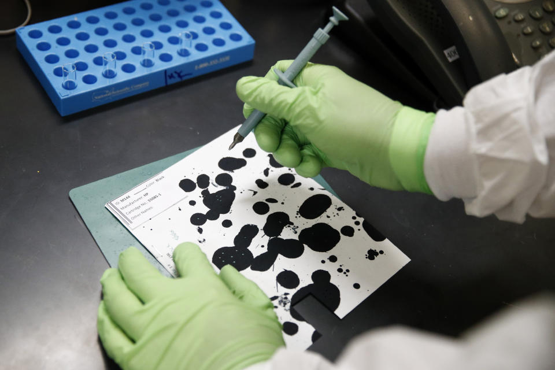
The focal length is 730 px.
Prompt: Need to know how long the white paper sheet is before moving on.
Response: Around 22.8 centimetres

Prompt: Would the green latex glove located at 339,126 go between two walls 10 centimetres apart? Yes or no?
Response: Yes

Prompt: How far is the white paper sheet from me, looking through this camera?
Response: Around 63.5 centimetres

